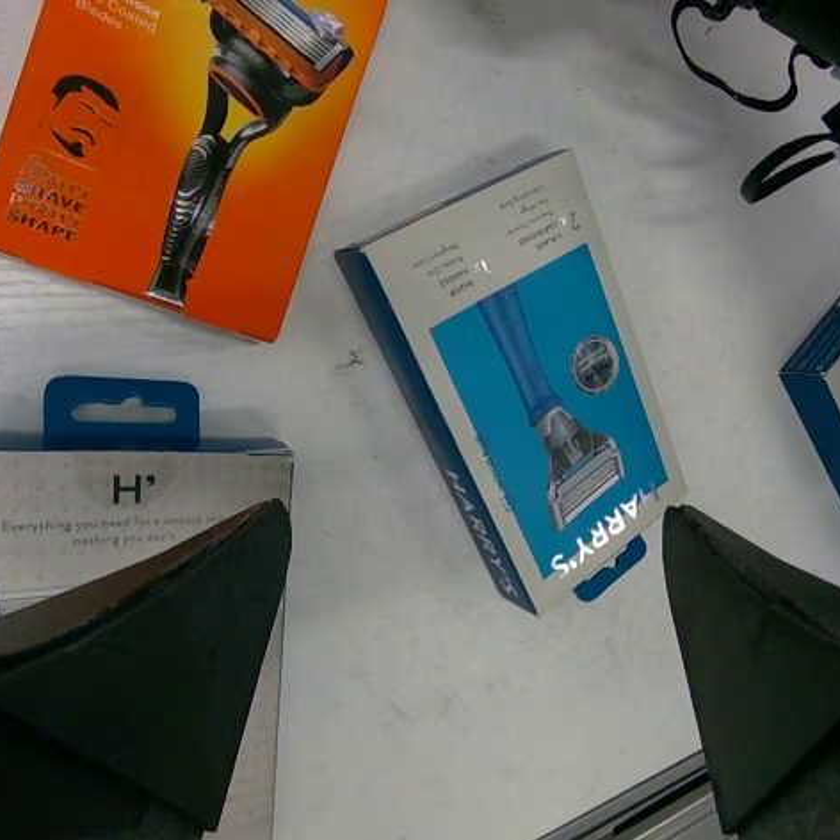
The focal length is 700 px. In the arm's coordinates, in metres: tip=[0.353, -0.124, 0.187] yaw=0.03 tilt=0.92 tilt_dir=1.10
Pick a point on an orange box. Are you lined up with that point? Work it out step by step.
Orange box: pixel (175, 129)
Going straight down, the gripper lands at: (281, 434)
Error right in the image ≈ -0.040 m
Error up in the image ≈ 0.110 m
Image right, in the arm's axes = (cos(yaw), sin(yaw)) = (cos(0.03), sin(0.03)) = (1.000, 0.030)
Image up, in the arm's axes = (-sin(yaw), cos(yaw)) = (-0.030, 1.000)
Move = error right · image right + error up · image up = -0.040 · (1.000, 0.030) + 0.110 · (-0.030, 1.000) = (-0.043, 0.109) m
New position = tip + move = (0.353, -0.124) + (-0.043, 0.109) = (0.310, -0.015) m
Length of the move = √((-0.043)² + 0.109²) = 0.117 m
Lined up (within 0.02 m)? 0.117 ≥ 0.02, so no
